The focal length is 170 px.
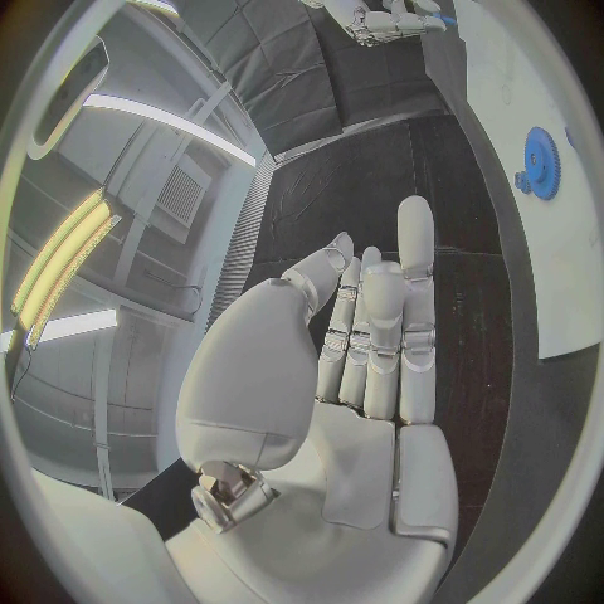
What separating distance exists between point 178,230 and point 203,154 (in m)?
0.850

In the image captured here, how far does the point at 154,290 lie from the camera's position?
1.398 metres

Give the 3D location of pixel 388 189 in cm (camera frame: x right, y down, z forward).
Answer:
(39.8, -43.7, 68.9)

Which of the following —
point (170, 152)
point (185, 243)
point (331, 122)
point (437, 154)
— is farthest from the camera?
point (185, 243)

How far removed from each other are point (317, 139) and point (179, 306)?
1.892 metres

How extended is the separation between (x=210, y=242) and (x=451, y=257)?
2007 mm

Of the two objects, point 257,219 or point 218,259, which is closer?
point 257,219

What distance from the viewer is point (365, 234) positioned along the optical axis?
0.715 meters

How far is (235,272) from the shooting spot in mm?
1212

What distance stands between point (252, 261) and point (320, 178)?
24.51 inches

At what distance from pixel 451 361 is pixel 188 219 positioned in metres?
2.343

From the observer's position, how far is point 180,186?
1.403m

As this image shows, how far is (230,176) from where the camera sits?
6.009ft

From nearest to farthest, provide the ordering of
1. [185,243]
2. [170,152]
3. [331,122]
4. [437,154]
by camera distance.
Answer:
[437,154] → [331,122] → [170,152] → [185,243]

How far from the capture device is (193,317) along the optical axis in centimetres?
150.1

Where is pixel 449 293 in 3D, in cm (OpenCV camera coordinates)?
(55.9, -3.1, 51.7)

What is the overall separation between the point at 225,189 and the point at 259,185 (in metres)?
0.835

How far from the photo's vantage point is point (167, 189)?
4.200 feet

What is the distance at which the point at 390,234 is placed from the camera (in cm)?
65.3

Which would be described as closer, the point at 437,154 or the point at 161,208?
the point at 437,154

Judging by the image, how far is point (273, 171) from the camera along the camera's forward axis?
1245 millimetres

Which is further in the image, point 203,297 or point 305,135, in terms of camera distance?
point 203,297

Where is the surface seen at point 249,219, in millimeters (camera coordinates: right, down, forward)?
(-444, -544, 1271)
